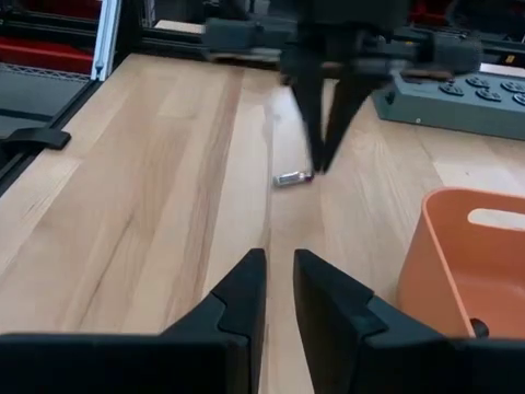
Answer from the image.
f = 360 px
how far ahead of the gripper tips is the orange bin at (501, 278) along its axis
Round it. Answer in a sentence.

To be level with the orange bin at (501, 278), the gripper must still advance 0.13 m.

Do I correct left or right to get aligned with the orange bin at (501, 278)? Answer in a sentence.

Relative to the gripper, the orange bin at (501, 278) is on the right.

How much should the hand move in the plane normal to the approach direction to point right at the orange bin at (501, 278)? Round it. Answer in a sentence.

The sideways and vertical offset from the gripper's axis to the orange bin at (501, 278) is 0.18 m right and 0.09 m down.

